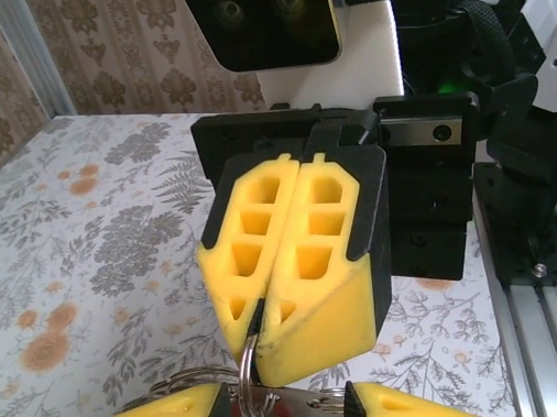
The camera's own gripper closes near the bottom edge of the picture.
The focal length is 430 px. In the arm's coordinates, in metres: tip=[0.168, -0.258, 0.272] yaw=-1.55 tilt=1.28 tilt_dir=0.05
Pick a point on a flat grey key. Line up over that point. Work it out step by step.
Flat grey key: at (303, 416)
Where the gripper would land: below the image
Offset right in the image ≈ 0.002 m
Offset up in the image ≈ 0.009 m
Image right, in the arm's axes = (cos(yaw), sin(yaw)) = (cos(-1.55), sin(-1.55)) = (0.021, -1.000)
Image up, in the arm's axes = (-sin(yaw), cos(yaw)) = (1.000, 0.021)
Move = offset right * image right + offset up * image up = 0.002 * (0.021, -1.000) + 0.009 * (1.000, 0.021) = (0.009, -0.002) m
Target = tip + move = (0.168, -0.258) + (0.009, -0.002) = (0.177, -0.260) m
Length of the move = sqrt(0.009^2 + (-0.002)^2) = 0.009 m
Lined up before moving (within 0.02 m)? 0.009 < 0.02, so yes
